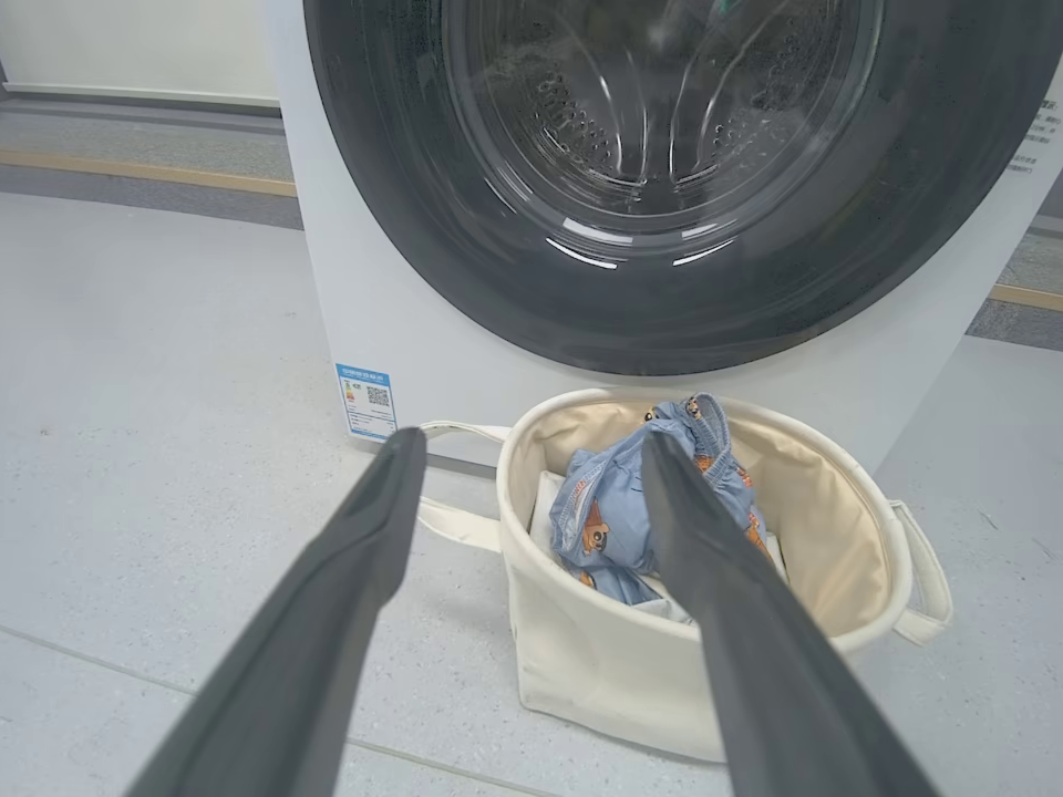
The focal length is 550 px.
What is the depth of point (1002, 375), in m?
0.983
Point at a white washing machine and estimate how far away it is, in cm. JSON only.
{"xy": [689, 195], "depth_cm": 44.3}
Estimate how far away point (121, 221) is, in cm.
128.6
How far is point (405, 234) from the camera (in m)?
0.460
